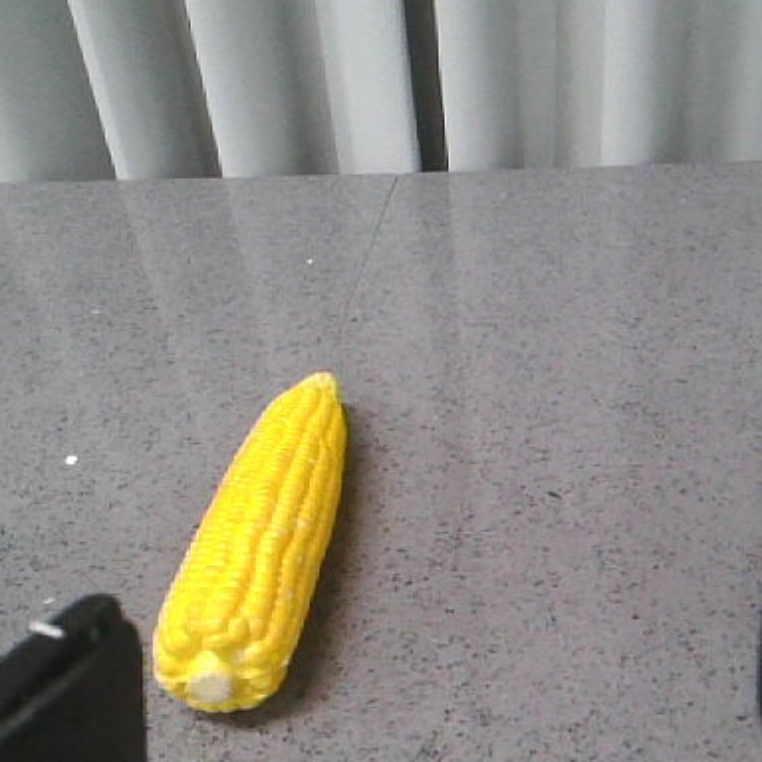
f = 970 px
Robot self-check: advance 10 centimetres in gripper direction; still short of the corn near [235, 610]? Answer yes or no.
Yes.
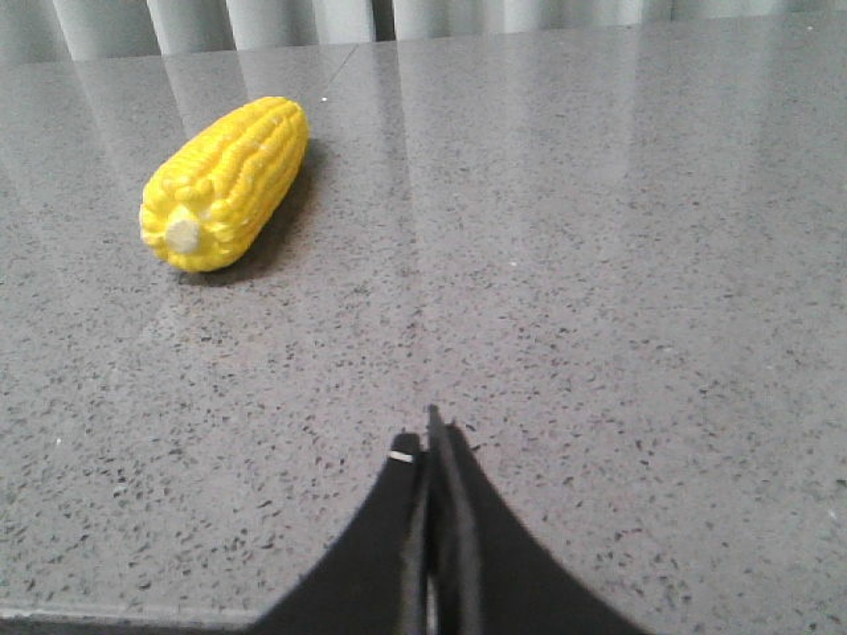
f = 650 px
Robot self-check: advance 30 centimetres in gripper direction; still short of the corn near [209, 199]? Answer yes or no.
No.
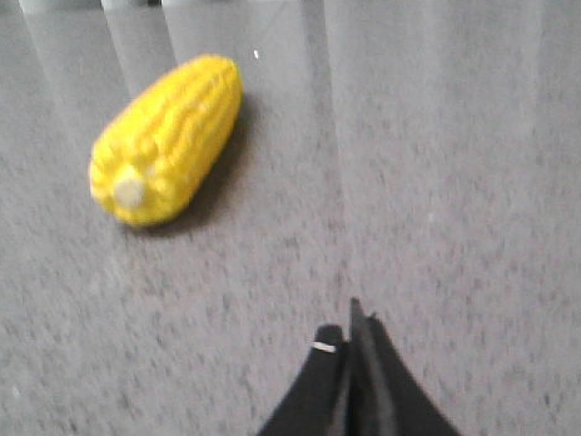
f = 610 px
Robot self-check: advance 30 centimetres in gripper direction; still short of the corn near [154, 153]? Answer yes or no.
No.
